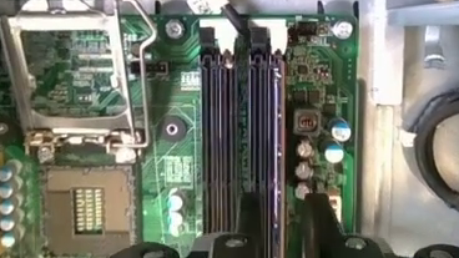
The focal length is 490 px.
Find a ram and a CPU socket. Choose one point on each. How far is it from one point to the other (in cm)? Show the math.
Ram: at (280, 143), depth ≈ 20.0 cm
CPU socket: at (81, 206), depth ≈ 21.6 cm
Gap across the image ≈ 9.1 cm
Depth gap = 21.6 − 20.0 = 1.6 cm
Distance = √(gap across the image² + depth gap²) = √(9.1² + 1.6²) = 9.2 cm
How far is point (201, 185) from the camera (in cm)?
21.7
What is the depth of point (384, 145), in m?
0.229
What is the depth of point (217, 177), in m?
0.210
